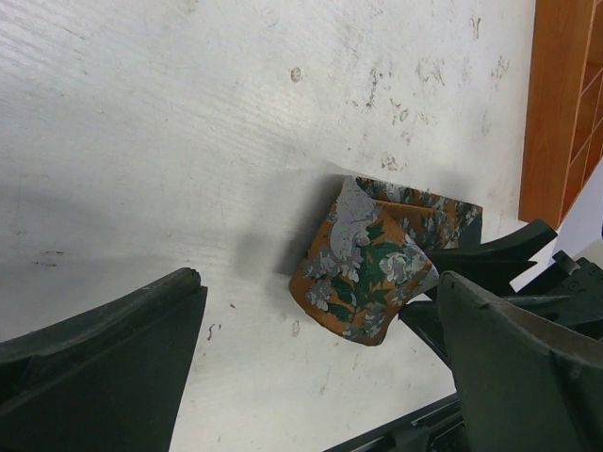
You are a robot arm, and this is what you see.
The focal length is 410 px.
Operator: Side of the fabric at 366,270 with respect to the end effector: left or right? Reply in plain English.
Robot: The lateral correction needed for the fabric at 366,270 is to the right.
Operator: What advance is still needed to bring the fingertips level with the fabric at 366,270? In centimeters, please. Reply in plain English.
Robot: The gripper's remaining advance to be level with the fabric at 366,270 is 3.1 centimeters.
